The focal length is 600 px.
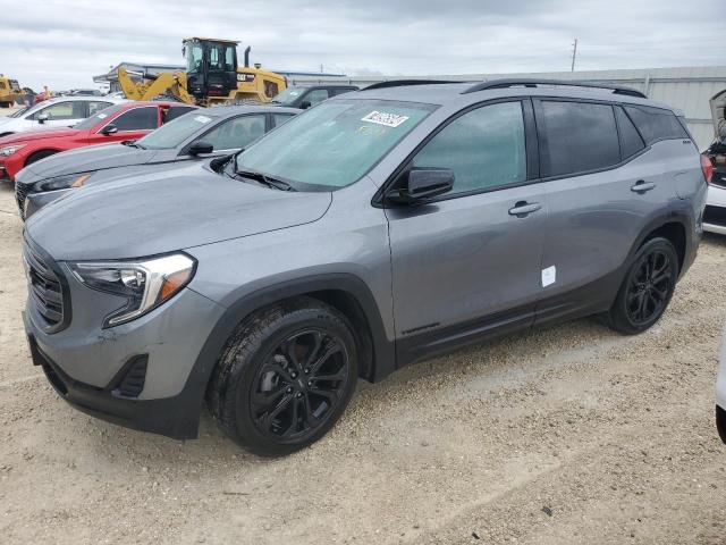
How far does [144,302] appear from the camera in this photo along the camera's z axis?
2373 mm

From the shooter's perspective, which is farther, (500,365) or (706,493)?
(500,365)

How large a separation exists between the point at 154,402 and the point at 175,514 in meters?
0.50

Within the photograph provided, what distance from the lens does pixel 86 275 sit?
8.06ft

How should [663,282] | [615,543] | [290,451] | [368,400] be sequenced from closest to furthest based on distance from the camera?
[615,543] < [290,451] < [368,400] < [663,282]

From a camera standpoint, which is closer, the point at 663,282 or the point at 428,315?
the point at 428,315

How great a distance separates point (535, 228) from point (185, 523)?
2378 mm

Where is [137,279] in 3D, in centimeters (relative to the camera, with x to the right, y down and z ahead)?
(-90, 3, 240)

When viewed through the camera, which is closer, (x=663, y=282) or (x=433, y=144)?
(x=433, y=144)

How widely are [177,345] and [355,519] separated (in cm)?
105

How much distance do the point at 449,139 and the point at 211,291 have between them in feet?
5.12

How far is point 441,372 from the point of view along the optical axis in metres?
3.84

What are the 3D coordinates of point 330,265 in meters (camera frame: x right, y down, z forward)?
(-0.15, -0.03, 2.71)

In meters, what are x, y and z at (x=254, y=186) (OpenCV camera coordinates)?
(-0.57, -0.45, 3.15)

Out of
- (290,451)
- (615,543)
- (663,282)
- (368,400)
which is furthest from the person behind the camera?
(663,282)

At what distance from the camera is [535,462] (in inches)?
115

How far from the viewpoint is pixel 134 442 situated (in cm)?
301

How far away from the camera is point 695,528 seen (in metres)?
2.53

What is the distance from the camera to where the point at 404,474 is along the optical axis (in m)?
2.83

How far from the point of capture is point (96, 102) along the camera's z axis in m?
13.4

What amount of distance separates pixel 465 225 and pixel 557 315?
3.58 feet

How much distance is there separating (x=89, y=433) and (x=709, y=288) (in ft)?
17.7

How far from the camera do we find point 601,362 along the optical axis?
404cm
